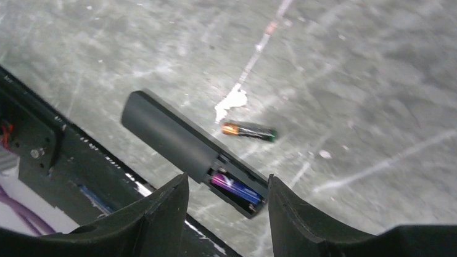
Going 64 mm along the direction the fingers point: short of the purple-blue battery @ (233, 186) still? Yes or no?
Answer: No.
